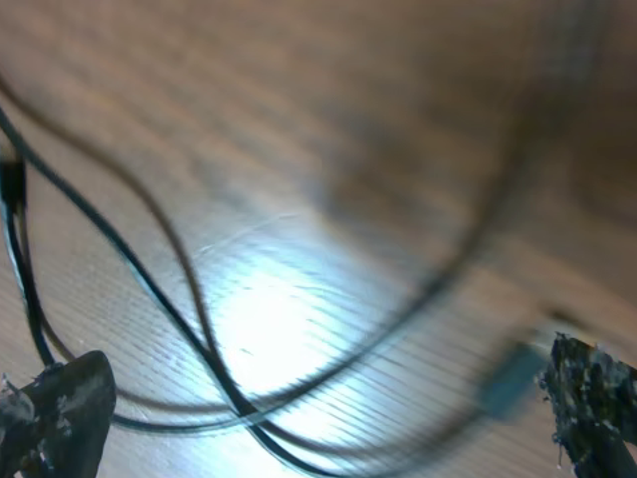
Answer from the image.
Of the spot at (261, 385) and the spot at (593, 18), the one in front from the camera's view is the spot at (593, 18).
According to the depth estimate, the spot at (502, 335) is 151 millimetres from the camera.
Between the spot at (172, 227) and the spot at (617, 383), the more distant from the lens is the spot at (172, 227).
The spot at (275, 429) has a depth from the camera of 180 millimetres.
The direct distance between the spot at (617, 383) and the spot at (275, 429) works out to 137 millimetres.
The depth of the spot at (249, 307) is 173 millimetres.
